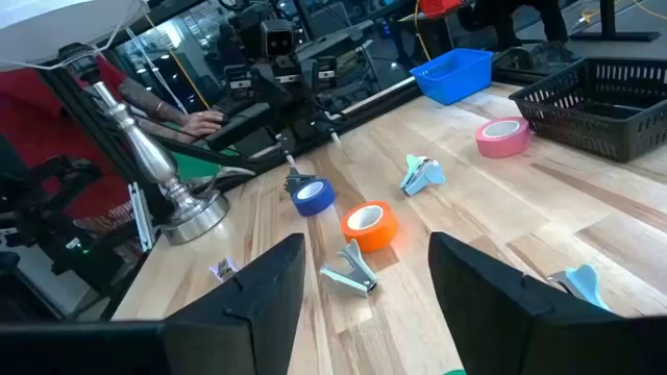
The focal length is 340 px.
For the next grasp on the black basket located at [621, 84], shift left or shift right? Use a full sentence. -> Relative to the end effector, the black basket falls on the right.
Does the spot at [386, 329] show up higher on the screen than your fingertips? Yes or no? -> No.
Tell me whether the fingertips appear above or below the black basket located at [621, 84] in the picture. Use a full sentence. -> The fingertips appear below the black basket located at [621, 84] in the picture.
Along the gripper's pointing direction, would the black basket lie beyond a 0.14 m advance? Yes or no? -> yes
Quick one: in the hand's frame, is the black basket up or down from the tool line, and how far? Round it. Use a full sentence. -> From the hand camera's perspective, the black basket is offset from the gripper centerline by 0.03 m up.
